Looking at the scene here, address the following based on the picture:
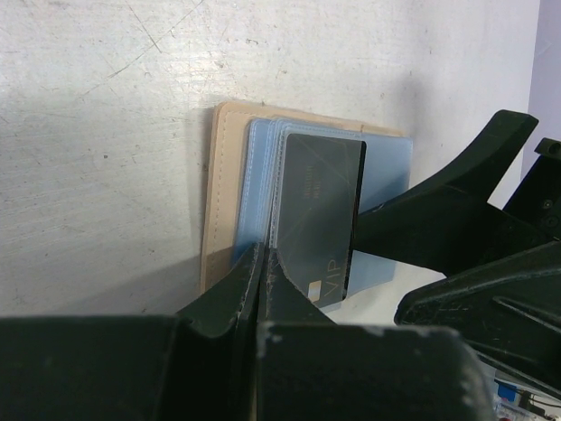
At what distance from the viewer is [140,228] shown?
11.8cm

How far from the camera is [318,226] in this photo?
0.548 feet

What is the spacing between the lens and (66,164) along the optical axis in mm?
100

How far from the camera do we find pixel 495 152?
18.9cm

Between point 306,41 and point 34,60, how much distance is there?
0.375 feet

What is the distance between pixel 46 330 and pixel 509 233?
0.697 ft

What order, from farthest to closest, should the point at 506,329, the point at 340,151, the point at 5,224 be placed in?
the point at 340,151 > the point at 506,329 > the point at 5,224

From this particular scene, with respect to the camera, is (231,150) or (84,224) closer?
(84,224)

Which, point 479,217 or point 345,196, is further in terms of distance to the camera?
point 479,217

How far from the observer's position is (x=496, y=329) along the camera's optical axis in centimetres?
13.4

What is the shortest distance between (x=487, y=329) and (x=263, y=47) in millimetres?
142

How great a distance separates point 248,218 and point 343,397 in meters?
0.116

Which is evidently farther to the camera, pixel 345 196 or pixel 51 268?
pixel 345 196

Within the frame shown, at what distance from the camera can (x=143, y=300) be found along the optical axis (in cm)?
12.3

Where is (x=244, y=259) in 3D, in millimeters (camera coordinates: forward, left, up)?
(124, 13, -17)

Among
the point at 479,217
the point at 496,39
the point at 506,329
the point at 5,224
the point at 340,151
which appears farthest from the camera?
the point at 496,39

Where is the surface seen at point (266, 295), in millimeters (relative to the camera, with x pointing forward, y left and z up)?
(91, 3, -22)

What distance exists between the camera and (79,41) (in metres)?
0.098

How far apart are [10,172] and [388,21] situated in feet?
0.706

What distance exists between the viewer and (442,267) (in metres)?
0.211

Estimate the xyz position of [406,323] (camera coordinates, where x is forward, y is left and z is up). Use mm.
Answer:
(129, -46, -41)

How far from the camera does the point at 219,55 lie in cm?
13.2

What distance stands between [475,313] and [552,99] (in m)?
0.603
